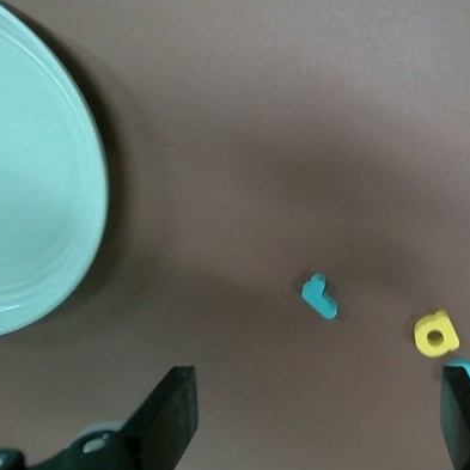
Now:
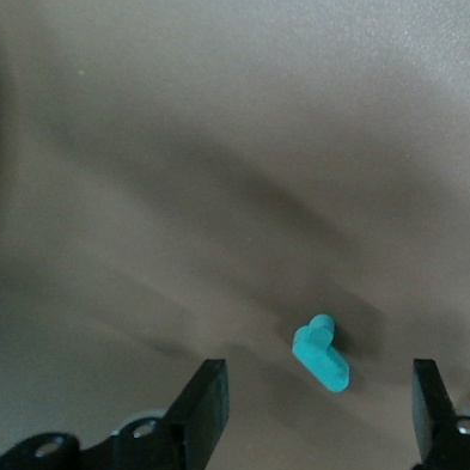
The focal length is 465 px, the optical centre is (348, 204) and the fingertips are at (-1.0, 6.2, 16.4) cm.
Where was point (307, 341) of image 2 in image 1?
[310, 290]
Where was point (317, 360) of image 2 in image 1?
[316, 300]
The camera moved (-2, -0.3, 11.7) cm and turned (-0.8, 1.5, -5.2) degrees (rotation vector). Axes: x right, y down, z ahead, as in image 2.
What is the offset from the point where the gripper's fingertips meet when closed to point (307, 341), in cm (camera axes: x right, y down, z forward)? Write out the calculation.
In image 1: (310, 290)
Lens distortion: small
Corrected for the turn = (310, 290) rotated by (0.8, -1.5, 5.2) degrees = (290, 279)
Parallax in y = 279 - 341 = -62 px
Pixels from centre = 279 - 204 = 75 px
Depth = (focal length * move down - pixels from centre * move ahead) / parallax = (465 * (-0.3) - 75 * 11.7) / (-62) = (-139.5 - 877.5) / (-62) = -1017 / (-62) = 16.4 cm
Right of the camera = (x - centre x) * depth / focal length = (307 - 348) * 16.4 / 465 = -1.4 cm
Down from the camera = (y - centre y) * depth / focal length = (341 - 204) * 16.4 / 465 = 4.8 cm
From the fingertips = (right, down, depth) - fingertips = (-1.4, 4.8, 16.4) - (-1.0, 6.2, 16.4) = (-0.4, -1.4, 0.0) cm
Would closing now pinch that exact spot? maybe
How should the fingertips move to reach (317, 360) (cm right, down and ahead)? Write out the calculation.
In image 1: (316, 300)
Lens distortion: small
Corrected for the turn = (316, 300) rotated by (0.8, -1.5, 5.2) degrees = (296, 290)
Parallax in y = 290 - 360 = -70 px
Pixels from centre = 290 - 204 = 86 px
Depth = (focal length * move down - pixels from centre * move ahead) / parallax = (465 * (-0.3) - 86 * 11.7) / (-70) = (-139.5 - 1006.2) / (-70) = -1145.7 / (-70) = 16.4 cm
Right of the camera = (x - centre x) * depth / focal length = (317 - 348) * 16.4 / 465 = -1.1 cm
Down from the camera = (y - centre y) * depth / focal length = (360 - 204) * 16.4 / 465 = 5.5 cm
From the fingertips = (right, down, depth) - fingertips = (-1.1, 5.5, 16.4) - (-1.0, 6.2, 16.4) = (-0.1, -0.7, 0.0) cm
Would closing now pinch that exact spot? yes
